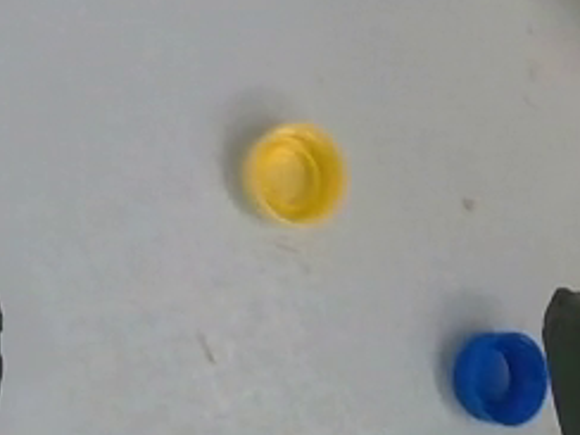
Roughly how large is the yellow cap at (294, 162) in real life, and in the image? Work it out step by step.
Real size ≈ 2.9 cm
Edges: (294, 124), (294, 222)
Size in the image = 222 - 124 = 98 px
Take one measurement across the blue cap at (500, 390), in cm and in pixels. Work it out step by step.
Real size ≈ 2.9 cm
Edges: (500, 333), (500, 424)
Size in the image = 424 - 333 = 91 px
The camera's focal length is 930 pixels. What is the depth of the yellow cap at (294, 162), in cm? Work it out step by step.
Depth = focal length * real size / size in the image = 930 * 2.9 / 98 = 27.5 cm
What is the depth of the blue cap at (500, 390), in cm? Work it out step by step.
Depth = focal length * real size / size in the image = 930 * 2.9 / 91 = 29.6 cm
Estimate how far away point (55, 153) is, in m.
0.26
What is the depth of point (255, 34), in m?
0.29
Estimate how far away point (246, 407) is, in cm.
27.1
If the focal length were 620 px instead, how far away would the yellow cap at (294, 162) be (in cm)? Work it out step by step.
Depth = focal length * real size / size in the image = 620 * 2.9 / 98 = 18.3 cm
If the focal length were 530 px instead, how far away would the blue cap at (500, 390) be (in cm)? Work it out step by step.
Depth = focal length * real size / size in the image = 530 * 2.9 / 91 = 16.9 cm
